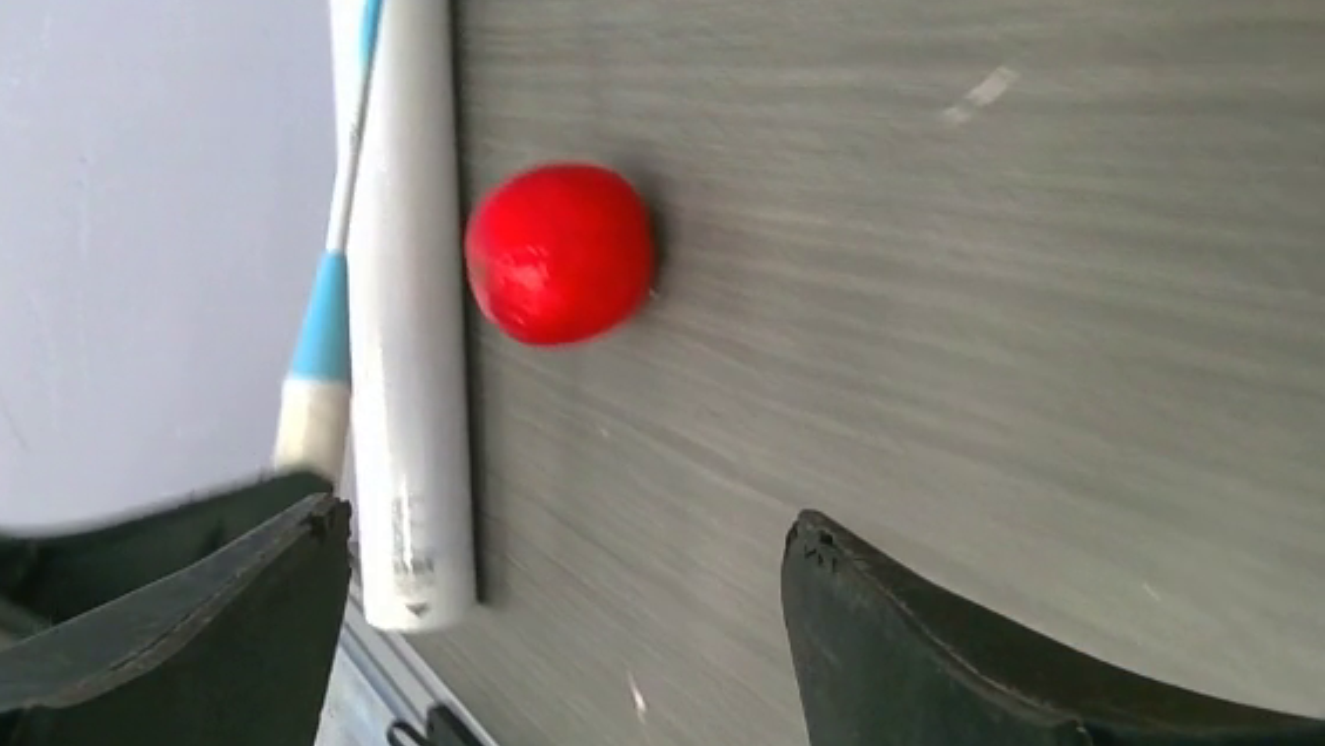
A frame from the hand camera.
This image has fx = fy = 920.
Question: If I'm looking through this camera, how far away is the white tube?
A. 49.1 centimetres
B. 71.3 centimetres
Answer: A

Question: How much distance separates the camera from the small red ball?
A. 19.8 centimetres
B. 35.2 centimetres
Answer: B

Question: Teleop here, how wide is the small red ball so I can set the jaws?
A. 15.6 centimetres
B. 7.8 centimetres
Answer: B

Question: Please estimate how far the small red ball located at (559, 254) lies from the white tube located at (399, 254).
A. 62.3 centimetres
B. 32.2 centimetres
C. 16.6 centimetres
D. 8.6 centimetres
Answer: C

